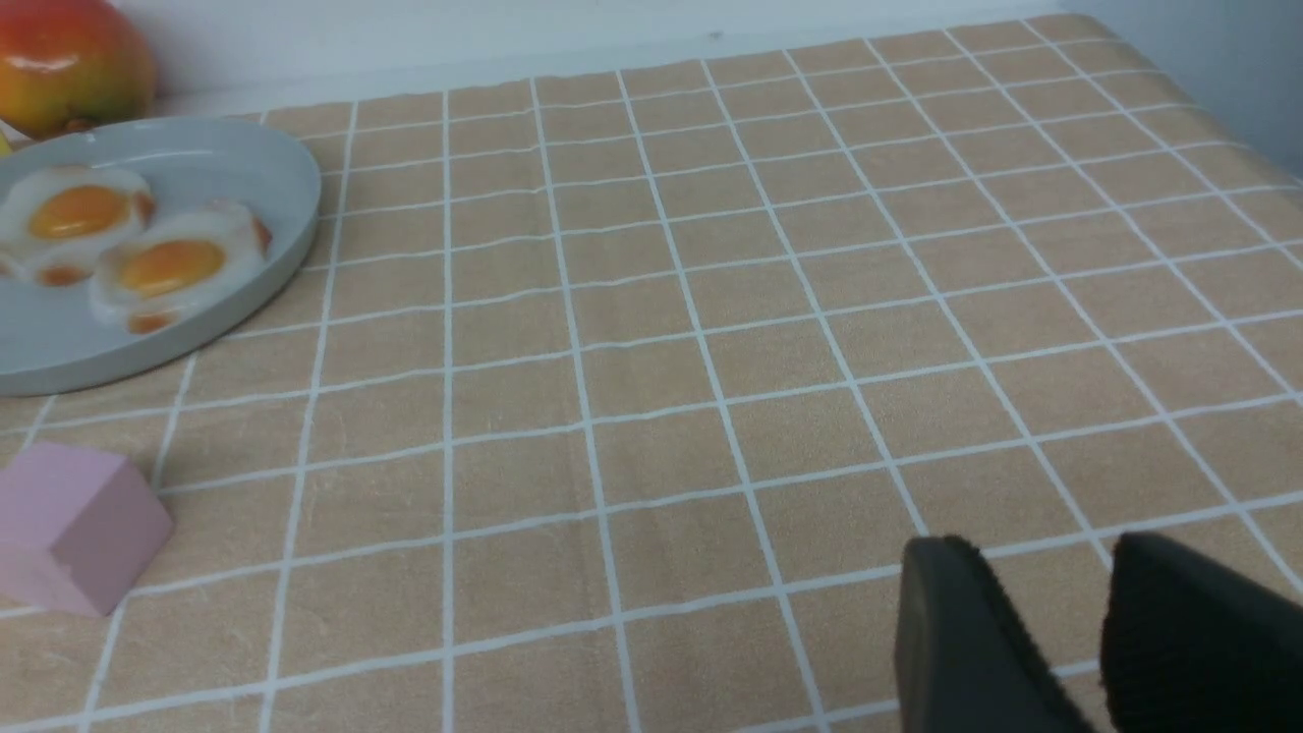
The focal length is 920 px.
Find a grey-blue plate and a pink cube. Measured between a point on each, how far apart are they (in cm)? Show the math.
Grey-blue plate: at (206, 159), depth ≈ 45.9 cm
Pink cube: at (83, 515), depth ≈ 26.0 cm
Difference across the image ≈ 16.2 cm
Depth difference = 45.9 - 26.0 = 19.9 cm
Straight-line distance = √(difference across the image² + depth difference²) = √(16.2² + 19.9²) = 25.7 cm
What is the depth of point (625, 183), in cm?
43.4
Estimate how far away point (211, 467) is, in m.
0.314
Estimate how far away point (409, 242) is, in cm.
40.7
